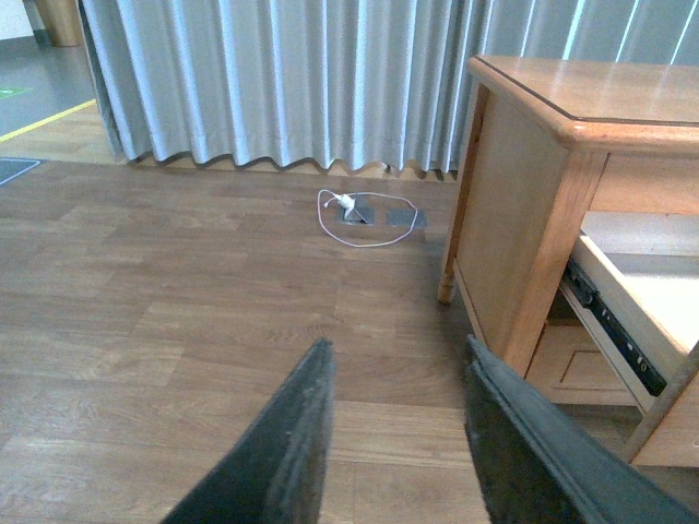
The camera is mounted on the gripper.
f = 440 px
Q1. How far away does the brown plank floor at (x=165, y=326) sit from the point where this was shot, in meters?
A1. About 0.912 m.

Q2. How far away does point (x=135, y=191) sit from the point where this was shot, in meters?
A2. About 1.454 m.

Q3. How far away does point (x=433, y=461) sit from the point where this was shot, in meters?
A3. About 0.667 m.

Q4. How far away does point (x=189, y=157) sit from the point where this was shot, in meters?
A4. About 1.705 m.

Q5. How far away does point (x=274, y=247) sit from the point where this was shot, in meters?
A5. About 1.194 m.

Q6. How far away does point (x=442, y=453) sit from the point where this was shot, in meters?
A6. About 0.679 m.

